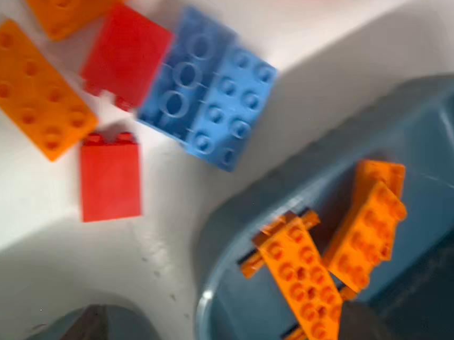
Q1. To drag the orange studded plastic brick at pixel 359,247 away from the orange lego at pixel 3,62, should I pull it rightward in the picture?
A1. yes

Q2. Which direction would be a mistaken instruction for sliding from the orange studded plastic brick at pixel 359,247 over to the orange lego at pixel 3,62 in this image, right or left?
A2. right

